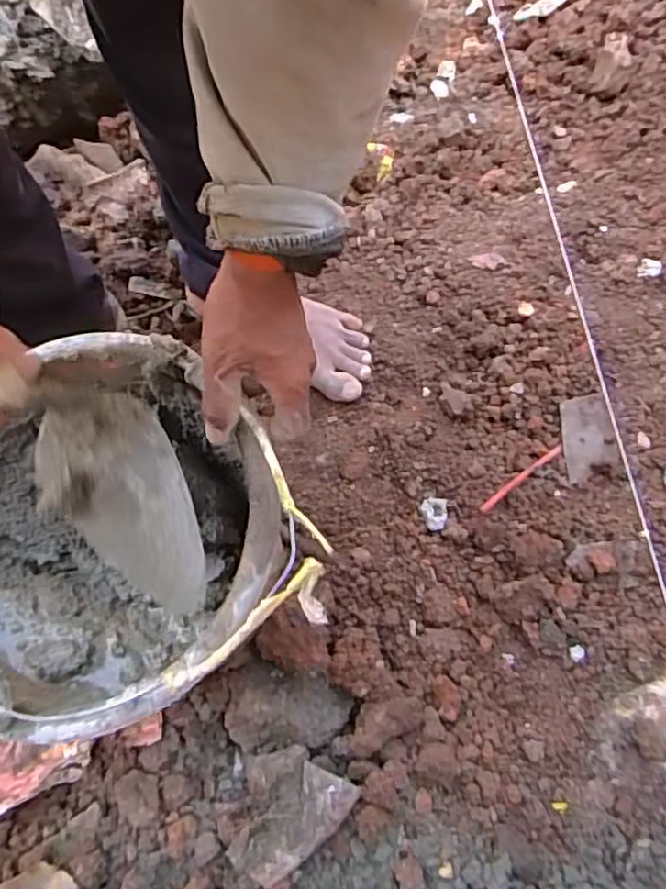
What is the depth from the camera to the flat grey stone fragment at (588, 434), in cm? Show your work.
Edge pixels: (568, 399), (585, 481)
Physical size across the view ≈ 8.9 cm
Size in pixels = √((585 - 568)² + (481 - 399)²) = 84 px
Focal length ≈ 640 px
Depth = focal length × physical size / size in pixels = 640 × 8.9 / 84 = 67.8 cm
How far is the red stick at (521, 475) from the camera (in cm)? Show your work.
Edge pixels: (480, 512), (561, 445)
Physical size across the view ≈ 10.9 cm
Size in pixels = √((561 - 480)² + (512 - 445)²) = 105 px
Depth = focal length × physical size / size in pixels = 640 × 10.9 / 105 = 66.4 cm
